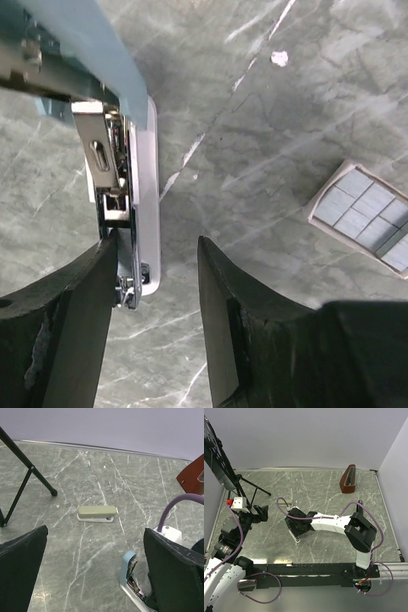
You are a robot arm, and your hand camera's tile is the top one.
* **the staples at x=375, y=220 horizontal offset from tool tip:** 10 centimeters right.
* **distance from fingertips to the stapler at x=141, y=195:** 2 centimeters.
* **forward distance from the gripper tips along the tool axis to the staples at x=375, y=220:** 1 centimeter.
